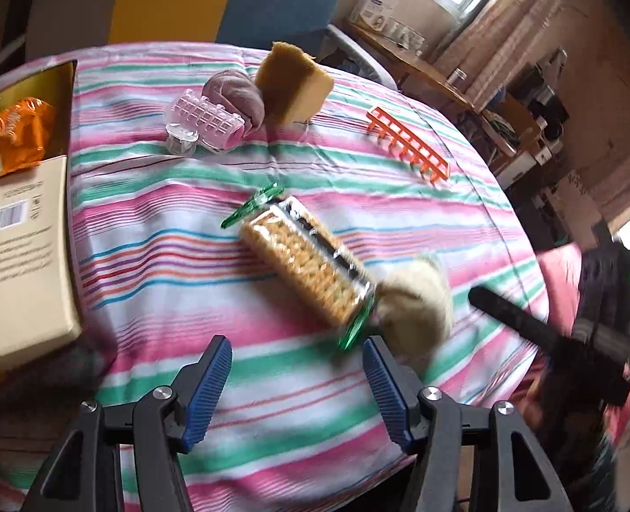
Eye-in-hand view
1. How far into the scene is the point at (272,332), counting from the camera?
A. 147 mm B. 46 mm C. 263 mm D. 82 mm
A
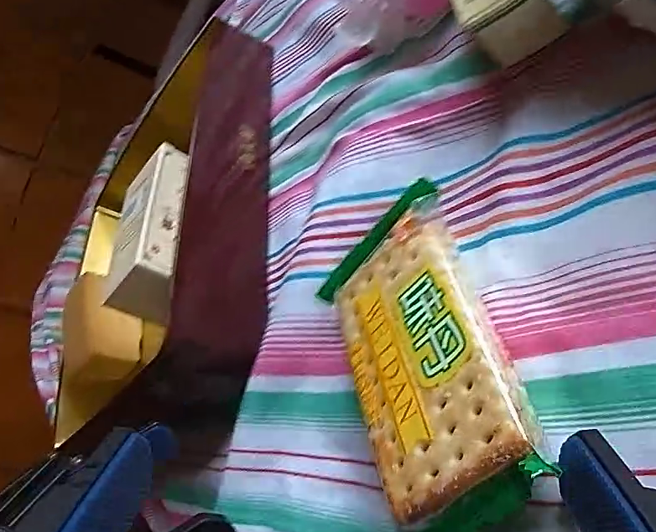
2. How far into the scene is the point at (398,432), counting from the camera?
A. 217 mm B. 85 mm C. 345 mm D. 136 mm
D
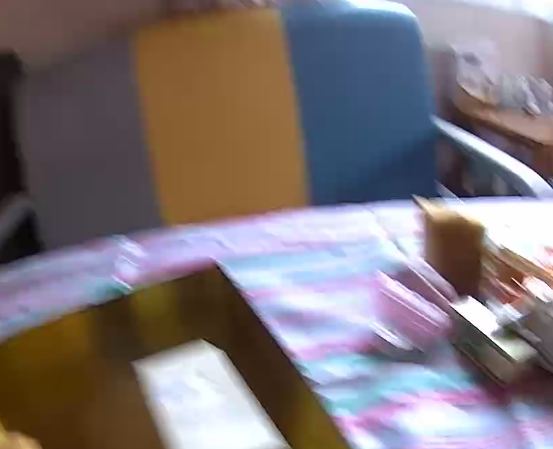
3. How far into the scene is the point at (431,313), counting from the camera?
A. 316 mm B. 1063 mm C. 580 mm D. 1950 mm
A
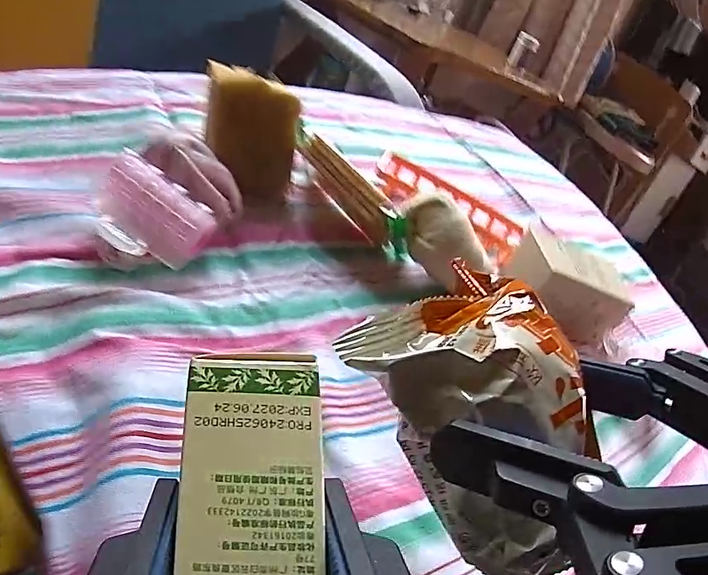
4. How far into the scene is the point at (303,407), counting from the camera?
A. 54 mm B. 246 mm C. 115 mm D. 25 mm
C
